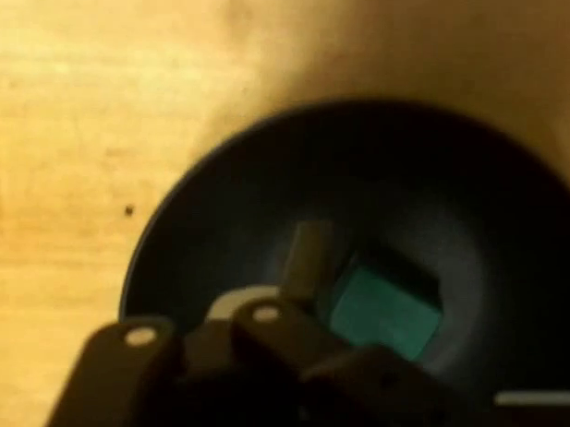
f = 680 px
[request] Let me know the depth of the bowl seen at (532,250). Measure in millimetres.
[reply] approx. 274 mm
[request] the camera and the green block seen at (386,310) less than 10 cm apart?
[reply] no
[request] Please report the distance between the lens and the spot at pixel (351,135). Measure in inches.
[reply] approx. 10.9 in
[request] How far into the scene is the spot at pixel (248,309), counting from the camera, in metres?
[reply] approx. 0.116 m
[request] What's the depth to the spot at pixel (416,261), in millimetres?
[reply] approx. 293 mm
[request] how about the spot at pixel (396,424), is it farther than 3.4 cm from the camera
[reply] yes
